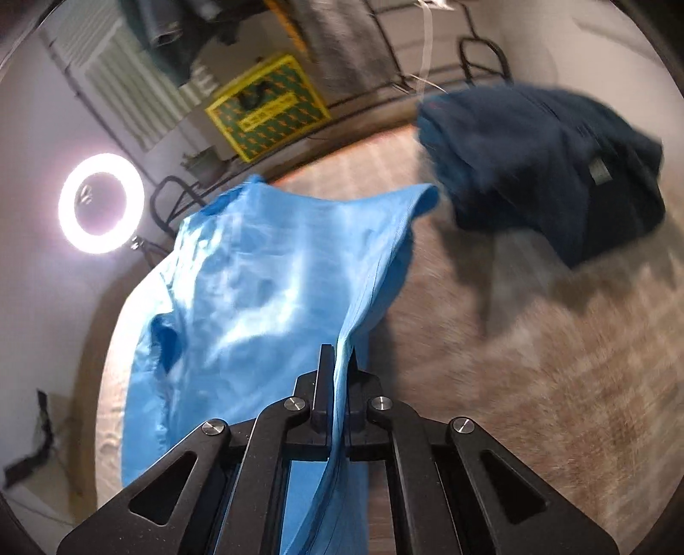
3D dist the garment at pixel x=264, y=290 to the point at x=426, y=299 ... 159 mm.
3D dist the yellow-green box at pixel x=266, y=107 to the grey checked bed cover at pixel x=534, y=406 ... 912 mm.
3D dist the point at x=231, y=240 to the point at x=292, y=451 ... 318 mm.
